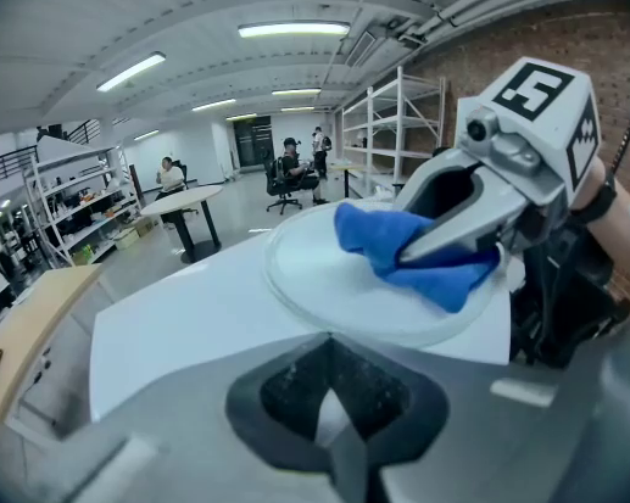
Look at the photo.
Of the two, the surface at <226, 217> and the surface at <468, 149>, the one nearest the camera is the surface at <468, 149>.
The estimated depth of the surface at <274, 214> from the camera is 3.22 meters.
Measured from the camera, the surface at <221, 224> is 2.99 meters away.
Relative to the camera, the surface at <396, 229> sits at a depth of 0.12 meters.
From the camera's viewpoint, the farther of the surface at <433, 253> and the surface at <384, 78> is the surface at <384, 78>.
